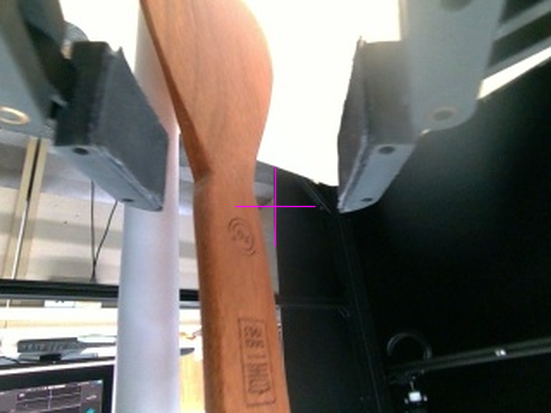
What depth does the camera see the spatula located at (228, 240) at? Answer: ~13 cm
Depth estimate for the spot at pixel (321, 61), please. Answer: ~49 cm
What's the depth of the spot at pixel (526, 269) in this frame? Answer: ~120 cm
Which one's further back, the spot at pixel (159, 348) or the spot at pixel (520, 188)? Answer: The spot at pixel (520, 188)
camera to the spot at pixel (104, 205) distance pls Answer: ~149 cm
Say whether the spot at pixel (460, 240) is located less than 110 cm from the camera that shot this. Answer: No
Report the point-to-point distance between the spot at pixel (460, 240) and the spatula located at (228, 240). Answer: ~146 cm
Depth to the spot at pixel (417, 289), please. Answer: ~152 cm
